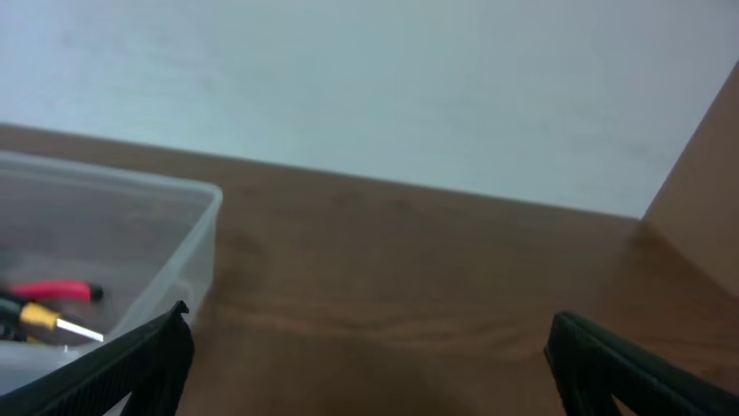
Is the screwdriver less than 70 centimetres from where the fingers end? yes
Tell me whether the jaws would still fall short of the container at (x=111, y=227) once pushed 16 centimetres along their axis. yes
teleop check: sideways distance from claw to the container (centimetres)? 23.8 centimetres to the left
